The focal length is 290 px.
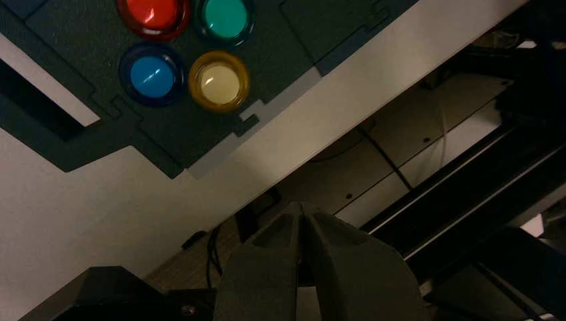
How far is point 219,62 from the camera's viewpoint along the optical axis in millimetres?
151

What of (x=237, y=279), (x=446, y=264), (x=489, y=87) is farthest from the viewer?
(x=489, y=87)

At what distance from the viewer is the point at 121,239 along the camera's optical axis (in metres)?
0.282

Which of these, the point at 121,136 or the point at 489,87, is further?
the point at 489,87

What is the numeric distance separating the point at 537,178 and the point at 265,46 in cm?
28.7

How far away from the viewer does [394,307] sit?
2.71 inches

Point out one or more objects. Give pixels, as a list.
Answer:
- buttons (219, 81)

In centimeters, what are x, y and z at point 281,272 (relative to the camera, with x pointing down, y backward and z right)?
(2.9, -7.5, 0.0)

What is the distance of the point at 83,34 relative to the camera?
0.137 meters

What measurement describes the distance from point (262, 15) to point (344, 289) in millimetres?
139

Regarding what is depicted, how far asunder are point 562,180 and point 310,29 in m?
0.271

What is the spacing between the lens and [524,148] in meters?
0.296

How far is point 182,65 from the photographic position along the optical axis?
5.88 inches

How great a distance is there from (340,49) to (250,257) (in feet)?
0.451

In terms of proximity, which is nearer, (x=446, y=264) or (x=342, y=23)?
(x=342, y=23)

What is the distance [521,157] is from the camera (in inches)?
11.52

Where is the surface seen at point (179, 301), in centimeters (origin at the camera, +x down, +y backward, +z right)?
(9.3, -19.1, -6.8)

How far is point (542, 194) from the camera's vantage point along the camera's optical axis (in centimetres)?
26.3
